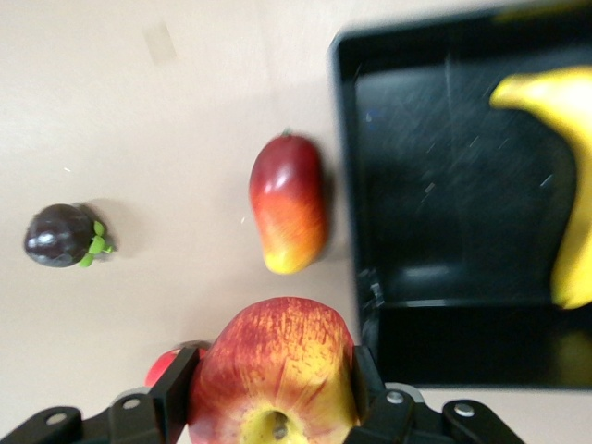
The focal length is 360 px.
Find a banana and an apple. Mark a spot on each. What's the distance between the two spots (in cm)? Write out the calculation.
Banana: at (556, 96), depth ≈ 25.1 cm
Apple: at (272, 381), depth ≈ 11.9 cm
Difference across the image ≈ 23.8 cm
Depth difference = 25.1 - 11.9 = 13.2 cm
Total distance = √(difference across the image² + depth difference²) = √(23.8² + 13.2²) = 27.2 cm
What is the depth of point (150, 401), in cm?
11.2
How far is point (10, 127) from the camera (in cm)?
35.8
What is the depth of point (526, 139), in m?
0.284
